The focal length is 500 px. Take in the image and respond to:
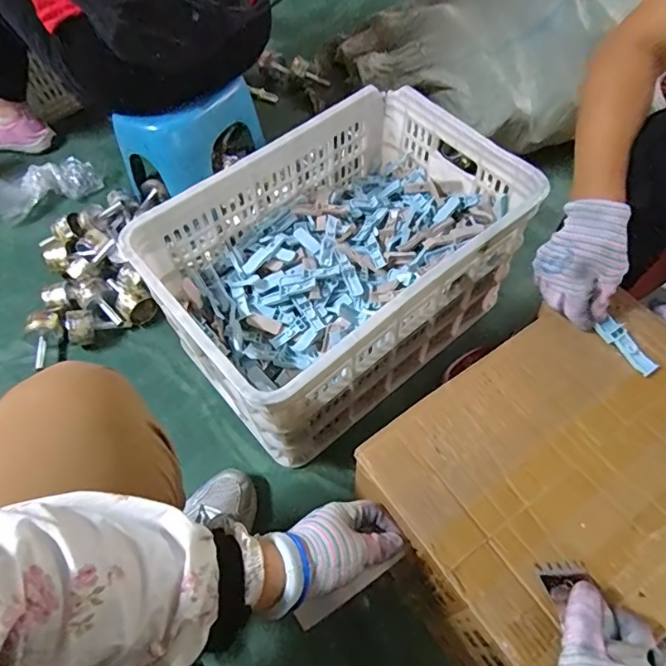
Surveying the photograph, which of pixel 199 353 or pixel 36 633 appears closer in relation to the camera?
pixel 36 633

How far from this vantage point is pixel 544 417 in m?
0.54

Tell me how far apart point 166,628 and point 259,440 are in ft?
1.68

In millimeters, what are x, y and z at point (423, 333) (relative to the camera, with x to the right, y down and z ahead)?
(151, 1, 835)

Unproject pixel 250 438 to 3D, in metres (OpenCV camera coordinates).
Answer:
(-0.146, 0.187, 0.890)

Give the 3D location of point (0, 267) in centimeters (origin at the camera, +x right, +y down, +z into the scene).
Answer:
(-70.7, -13.8, 106.9)

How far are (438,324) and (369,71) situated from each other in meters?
0.65

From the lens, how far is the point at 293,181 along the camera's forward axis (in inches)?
35.45

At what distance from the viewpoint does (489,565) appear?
45.9 centimetres

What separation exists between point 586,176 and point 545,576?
0.43m

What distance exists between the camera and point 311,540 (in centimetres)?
45.0

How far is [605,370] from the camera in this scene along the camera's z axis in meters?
0.56

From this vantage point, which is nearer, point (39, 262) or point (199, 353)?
point (199, 353)

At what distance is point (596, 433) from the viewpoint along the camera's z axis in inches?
20.88

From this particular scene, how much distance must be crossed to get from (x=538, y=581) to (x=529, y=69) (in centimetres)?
105.2

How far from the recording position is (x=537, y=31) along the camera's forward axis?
1.11 metres

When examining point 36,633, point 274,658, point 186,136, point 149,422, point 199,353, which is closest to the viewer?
point 36,633

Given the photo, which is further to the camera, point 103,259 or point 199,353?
point 103,259

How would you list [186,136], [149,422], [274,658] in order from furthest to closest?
[186,136], [274,658], [149,422]

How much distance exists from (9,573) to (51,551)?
0.080ft

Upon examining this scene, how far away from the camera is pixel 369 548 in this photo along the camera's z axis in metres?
0.46

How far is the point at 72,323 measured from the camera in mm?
945

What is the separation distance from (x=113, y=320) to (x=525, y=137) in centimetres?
96.1
